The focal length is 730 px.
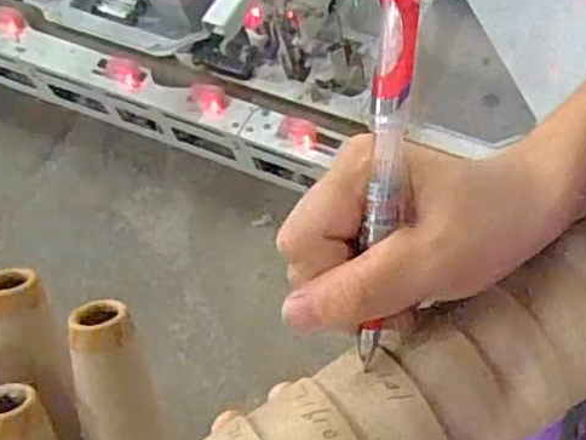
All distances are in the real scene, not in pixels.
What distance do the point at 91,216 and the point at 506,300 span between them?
4.718 ft

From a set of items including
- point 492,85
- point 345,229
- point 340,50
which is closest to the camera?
point 345,229

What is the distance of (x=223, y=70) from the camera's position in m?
1.294

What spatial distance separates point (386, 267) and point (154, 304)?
1.227 m

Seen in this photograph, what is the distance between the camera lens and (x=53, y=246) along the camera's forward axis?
1.596 metres

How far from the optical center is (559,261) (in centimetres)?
29.0

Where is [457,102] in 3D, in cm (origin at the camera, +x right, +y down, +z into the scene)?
(30.0, -21.2, 129.3)

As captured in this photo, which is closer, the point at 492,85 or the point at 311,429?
the point at 311,429

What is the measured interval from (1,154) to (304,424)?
6.065 feet

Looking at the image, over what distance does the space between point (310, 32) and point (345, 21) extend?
17.2 cm

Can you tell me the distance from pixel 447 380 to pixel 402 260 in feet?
0.185

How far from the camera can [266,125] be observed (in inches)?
48.18

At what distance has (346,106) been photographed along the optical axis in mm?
1220

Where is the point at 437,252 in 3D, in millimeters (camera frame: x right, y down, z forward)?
(51, 11, 250)

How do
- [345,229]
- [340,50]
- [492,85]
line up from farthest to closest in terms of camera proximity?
[492,85] > [340,50] > [345,229]

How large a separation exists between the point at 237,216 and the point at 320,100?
1.333 feet

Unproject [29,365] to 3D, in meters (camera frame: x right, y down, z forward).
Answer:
(-0.189, 0.107, 0.577)

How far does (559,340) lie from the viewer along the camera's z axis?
280mm

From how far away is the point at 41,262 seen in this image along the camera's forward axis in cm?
157.1

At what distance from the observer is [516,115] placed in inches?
51.06

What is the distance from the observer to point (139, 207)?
63.59 inches

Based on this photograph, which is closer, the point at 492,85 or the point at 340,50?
the point at 340,50
